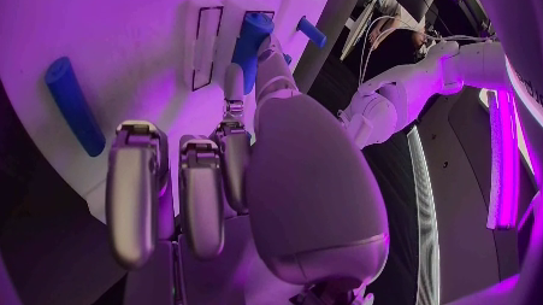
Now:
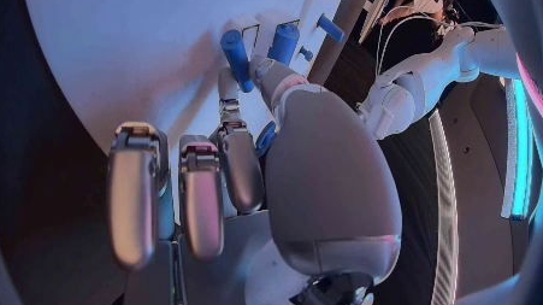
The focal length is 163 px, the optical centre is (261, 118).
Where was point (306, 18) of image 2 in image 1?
[285, 16]
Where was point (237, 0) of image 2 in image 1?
out of view
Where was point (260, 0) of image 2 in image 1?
out of view
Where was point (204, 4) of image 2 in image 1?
out of view
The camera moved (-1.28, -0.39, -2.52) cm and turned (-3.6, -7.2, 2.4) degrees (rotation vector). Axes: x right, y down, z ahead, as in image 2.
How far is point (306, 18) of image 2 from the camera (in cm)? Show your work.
Match in image 1: (285, 16)
Lens distortion: too large to triangulate
Depth ~ 18.5 cm
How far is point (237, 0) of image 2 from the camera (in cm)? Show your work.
Match in image 1: out of view, so can't triangulate
Depth ~ 10.2 cm
